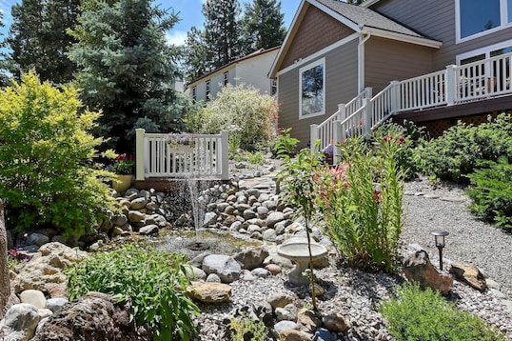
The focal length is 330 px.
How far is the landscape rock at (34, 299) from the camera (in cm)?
226.4
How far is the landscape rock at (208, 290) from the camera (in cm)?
252.1
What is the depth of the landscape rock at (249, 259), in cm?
349.8
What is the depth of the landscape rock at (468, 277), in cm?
297.3
